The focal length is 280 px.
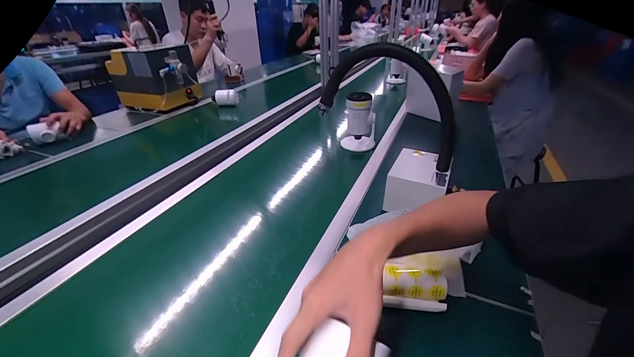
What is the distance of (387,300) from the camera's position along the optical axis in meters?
0.452

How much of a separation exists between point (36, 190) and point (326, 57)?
1.605 metres

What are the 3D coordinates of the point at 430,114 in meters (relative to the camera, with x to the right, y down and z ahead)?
(0.509, -0.287, 1.248)

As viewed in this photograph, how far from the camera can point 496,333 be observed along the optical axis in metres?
0.426

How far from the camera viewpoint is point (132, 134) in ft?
4.451

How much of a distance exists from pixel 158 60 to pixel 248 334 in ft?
4.226

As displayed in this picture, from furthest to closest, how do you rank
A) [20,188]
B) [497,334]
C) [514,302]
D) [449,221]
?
[20,188] > [514,302] > [497,334] > [449,221]

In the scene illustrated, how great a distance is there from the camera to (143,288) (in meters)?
1.226

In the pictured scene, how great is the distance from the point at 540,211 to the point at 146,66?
1498 millimetres

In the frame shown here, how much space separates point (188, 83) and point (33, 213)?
89.2 centimetres

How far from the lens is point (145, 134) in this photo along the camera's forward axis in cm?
138.5

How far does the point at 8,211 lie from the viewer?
1180mm

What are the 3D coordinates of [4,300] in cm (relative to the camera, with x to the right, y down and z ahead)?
(-71.9, 28.0, 64.1)

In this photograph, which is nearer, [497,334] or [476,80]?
[497,334]

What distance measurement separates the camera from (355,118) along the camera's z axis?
36.78 inches

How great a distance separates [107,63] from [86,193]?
2.159 feet

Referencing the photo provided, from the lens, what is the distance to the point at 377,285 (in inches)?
10.77

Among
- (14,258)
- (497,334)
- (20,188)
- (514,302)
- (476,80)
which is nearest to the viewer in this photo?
(497,334)

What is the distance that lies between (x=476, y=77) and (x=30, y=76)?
6.949 ft

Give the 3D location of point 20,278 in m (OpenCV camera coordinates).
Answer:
(-0.721, 0.243, 0.678)

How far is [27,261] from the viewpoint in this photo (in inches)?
27.02

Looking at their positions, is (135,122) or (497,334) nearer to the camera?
(497,334)

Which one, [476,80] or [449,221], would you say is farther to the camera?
[476,80]
